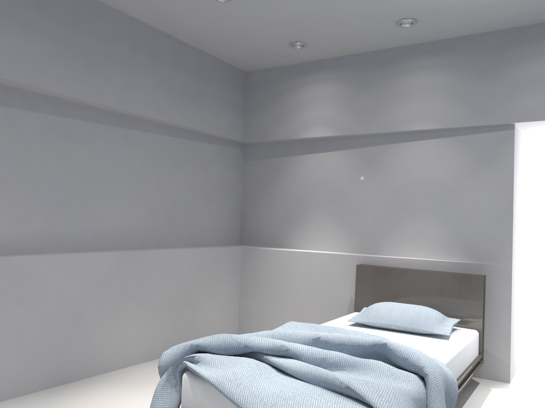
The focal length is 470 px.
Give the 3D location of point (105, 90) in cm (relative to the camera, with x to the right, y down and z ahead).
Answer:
(-124, -85, 350)

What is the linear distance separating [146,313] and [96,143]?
4.60ft

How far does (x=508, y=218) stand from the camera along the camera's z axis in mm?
3662

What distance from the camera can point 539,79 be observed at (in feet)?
11.7

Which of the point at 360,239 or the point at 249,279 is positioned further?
the point at 249,279

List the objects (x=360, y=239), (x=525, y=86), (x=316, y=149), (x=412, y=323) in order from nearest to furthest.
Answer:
1. (x=412, y=323)
2. (x=525, y=86)
3. (x=360, y=239)
4. (x=316, y=149)

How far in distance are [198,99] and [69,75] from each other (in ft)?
4.40

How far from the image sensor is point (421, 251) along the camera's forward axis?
13.2 feet

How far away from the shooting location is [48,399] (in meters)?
3.00

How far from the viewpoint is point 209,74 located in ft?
14.8

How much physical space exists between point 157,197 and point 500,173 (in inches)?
111

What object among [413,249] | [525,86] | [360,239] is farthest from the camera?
[360,239]

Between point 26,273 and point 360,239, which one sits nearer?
point 26,273

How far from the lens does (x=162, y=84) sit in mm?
3989

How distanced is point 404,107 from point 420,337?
196cm

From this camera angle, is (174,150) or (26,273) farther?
(174,150)

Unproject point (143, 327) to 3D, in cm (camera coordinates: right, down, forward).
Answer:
(-103, 100, 380)

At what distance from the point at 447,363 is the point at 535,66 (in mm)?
2364

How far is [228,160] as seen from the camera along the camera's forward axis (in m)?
4.92

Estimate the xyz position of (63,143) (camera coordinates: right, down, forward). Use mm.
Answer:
(-1496, -433, 3380)

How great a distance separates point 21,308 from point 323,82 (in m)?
3.17

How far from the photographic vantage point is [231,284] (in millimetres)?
4631

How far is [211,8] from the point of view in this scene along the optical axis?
3.52m
